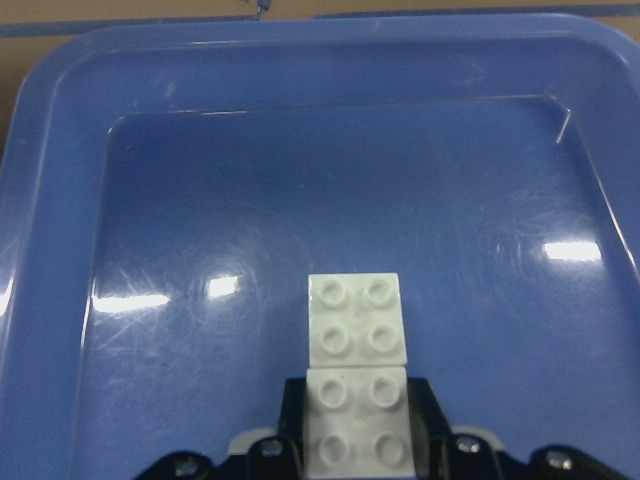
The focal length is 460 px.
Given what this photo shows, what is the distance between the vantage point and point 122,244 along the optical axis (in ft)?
0.616

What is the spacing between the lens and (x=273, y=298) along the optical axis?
0.593 feet

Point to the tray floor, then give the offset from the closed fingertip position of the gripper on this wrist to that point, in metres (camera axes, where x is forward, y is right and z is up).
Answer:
(150,200), offset (0.037, -0.086, 0.076)

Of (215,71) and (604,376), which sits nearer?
(604,376)

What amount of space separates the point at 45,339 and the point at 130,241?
49mm

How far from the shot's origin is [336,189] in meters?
0.203

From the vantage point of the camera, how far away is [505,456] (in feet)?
0.368

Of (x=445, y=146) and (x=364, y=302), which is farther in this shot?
(x=445, y=146)

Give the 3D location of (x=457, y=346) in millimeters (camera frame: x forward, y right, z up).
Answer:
(175, 50, -42)

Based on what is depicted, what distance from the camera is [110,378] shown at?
16.5cm

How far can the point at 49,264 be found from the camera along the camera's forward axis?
0.163 m

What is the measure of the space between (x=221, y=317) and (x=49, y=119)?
0.333 feet

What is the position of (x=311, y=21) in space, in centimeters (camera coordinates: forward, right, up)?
(20.4, -0.6, 9.5)

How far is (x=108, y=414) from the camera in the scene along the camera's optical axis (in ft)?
0.525

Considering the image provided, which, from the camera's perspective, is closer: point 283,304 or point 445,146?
point 283,304

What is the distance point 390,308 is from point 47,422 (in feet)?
0.391

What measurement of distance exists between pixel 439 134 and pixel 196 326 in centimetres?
13.8

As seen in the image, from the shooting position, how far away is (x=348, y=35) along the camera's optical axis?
20.1 centimetres
